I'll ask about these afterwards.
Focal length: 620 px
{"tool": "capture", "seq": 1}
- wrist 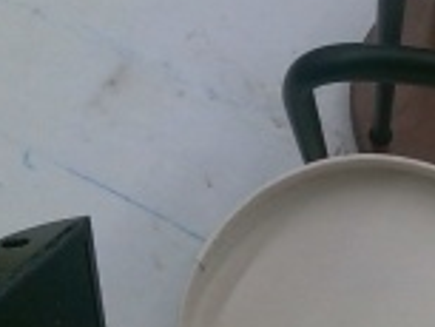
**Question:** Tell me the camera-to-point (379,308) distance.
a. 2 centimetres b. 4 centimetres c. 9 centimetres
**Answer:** c

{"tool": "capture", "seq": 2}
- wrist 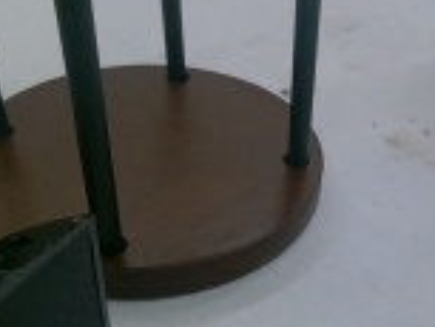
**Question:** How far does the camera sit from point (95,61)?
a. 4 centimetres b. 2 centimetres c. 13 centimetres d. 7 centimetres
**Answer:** c

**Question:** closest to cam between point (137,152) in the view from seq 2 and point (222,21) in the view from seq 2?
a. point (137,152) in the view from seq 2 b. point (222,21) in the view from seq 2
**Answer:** a

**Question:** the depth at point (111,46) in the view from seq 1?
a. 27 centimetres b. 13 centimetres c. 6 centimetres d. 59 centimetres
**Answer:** a

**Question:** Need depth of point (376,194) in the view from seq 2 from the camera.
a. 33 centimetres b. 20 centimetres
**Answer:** b

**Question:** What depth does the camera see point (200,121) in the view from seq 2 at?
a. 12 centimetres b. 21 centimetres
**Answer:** b

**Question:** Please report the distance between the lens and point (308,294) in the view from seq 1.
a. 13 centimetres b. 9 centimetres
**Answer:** b

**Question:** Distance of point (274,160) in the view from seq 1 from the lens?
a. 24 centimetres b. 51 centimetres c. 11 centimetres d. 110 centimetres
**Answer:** a

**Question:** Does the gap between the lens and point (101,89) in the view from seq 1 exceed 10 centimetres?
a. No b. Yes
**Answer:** b

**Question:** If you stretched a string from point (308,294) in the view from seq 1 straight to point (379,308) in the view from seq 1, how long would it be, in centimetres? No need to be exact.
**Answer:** 1 centimetre

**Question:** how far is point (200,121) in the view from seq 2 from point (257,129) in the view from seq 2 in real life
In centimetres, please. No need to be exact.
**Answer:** 2 centimetres

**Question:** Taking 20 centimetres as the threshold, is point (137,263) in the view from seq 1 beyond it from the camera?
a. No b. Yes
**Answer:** b

